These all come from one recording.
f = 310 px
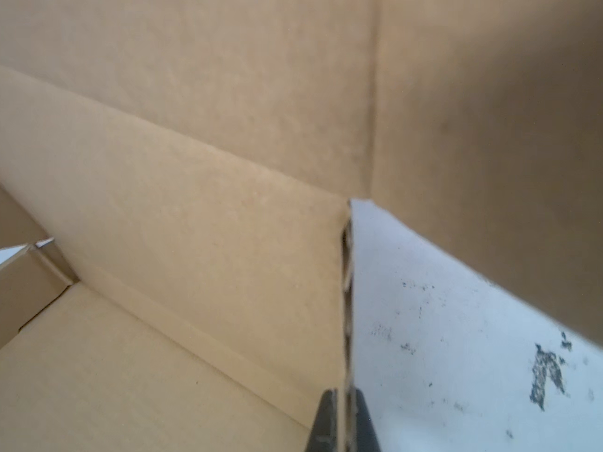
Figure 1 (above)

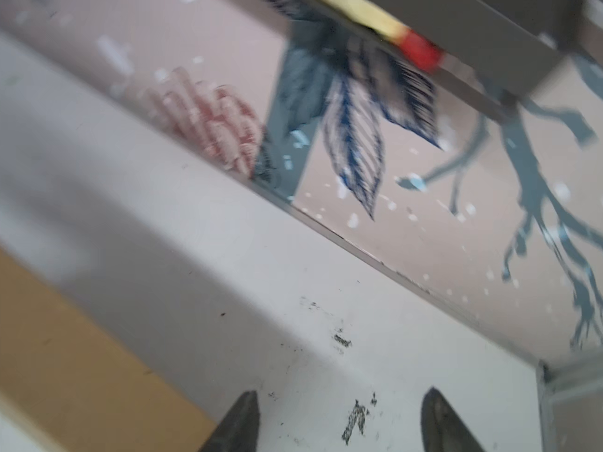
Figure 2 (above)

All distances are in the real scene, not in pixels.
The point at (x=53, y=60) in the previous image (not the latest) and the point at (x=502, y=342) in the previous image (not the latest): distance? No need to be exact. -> roughly 30 centimeters
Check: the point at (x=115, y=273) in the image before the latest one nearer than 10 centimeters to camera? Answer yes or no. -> no
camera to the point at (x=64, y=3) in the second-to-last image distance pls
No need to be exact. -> roughly 7 centimeters
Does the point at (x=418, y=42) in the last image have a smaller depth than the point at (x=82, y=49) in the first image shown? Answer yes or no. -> no
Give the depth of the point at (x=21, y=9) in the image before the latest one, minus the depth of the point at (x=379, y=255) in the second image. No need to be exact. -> -49 centimeters
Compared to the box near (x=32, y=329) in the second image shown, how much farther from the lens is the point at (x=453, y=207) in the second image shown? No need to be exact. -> roughly 24 centimeters
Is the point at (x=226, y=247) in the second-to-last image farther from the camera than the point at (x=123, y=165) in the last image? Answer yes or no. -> no
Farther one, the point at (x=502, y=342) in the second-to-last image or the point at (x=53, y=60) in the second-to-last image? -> the point at (x=502, y=342) in the second-to-last image
